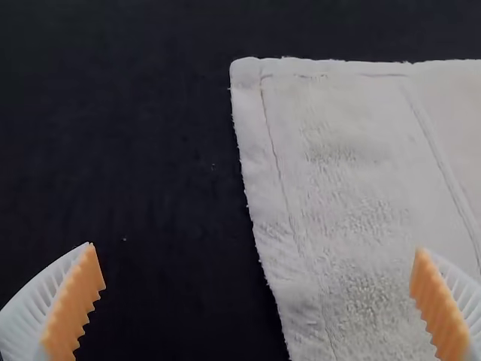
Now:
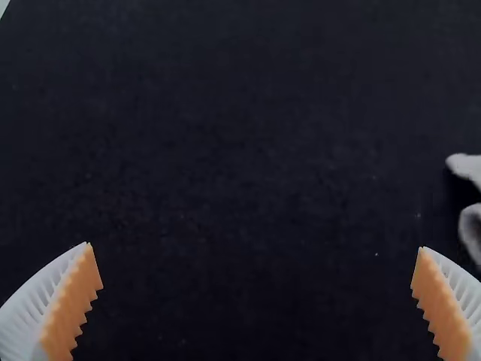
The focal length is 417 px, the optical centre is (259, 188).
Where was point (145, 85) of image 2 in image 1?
[32, 158]
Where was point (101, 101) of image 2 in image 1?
out of view
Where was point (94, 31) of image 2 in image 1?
out of view
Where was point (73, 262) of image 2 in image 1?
on the gripper
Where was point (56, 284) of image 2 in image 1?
on the gripper
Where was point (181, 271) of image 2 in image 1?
out of view
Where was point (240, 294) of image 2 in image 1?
out of view
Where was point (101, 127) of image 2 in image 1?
out of view
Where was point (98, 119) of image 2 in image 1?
out of view
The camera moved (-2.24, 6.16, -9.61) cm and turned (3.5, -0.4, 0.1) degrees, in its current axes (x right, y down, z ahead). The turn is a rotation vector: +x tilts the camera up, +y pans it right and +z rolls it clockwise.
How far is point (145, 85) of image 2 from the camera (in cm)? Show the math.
Same point in image 1: (32, 158)
Lens distortion: too large to triangulate
Depth ≈ 24.7 cm
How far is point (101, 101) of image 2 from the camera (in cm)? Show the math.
Same point in image 1: out of view, so can't triangulate
Depth ≈ 23.8 cm
